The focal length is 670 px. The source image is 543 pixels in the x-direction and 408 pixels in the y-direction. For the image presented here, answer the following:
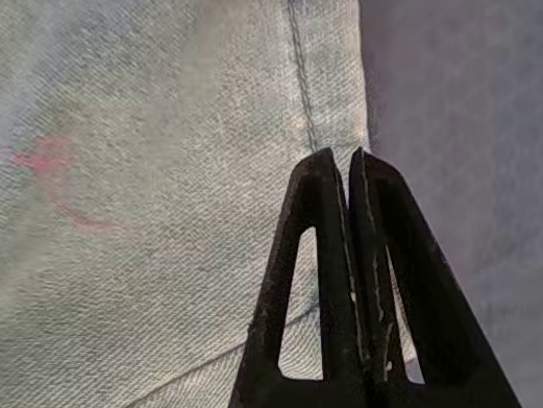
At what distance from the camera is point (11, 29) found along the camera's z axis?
5.57 inches

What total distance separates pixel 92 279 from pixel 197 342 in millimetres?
29

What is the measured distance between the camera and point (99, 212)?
15.6 cm

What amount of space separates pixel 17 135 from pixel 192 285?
5.3cm

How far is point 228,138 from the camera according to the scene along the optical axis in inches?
6.07

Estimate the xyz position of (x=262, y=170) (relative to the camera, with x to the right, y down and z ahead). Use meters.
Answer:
(-0.002, -0.008, 0.157)

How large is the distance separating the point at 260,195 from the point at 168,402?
0.180 ft

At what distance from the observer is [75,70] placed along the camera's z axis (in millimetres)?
145

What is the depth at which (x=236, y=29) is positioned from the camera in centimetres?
14.5

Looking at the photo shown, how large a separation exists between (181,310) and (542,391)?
0.318 feet

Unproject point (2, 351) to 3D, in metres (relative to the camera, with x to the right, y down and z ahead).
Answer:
(-0.064, 0.035, 0.162)

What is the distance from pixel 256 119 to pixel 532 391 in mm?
102

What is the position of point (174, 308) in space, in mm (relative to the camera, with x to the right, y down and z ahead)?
(-23, 25, 162)

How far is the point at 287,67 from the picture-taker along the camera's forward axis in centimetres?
14.8

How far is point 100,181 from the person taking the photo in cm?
15.4

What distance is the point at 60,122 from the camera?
5.83 inches

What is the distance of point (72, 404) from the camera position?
0.533ft
